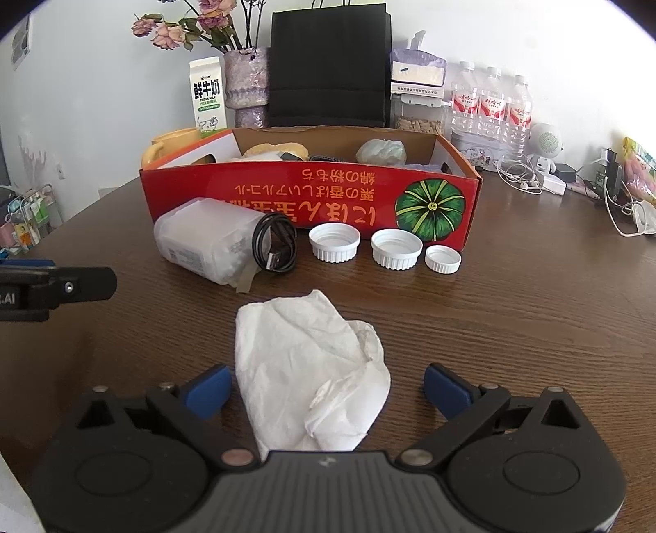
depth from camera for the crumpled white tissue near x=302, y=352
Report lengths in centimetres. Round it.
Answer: 16
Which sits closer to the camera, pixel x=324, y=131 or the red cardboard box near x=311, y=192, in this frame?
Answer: red cardboard box near x=311, y=192
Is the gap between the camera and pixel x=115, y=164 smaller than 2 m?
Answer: Yep.
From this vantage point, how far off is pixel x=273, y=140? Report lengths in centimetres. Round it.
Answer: 43
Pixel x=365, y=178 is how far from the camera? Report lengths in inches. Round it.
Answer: 9
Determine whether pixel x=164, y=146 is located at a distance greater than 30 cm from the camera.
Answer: Yep.
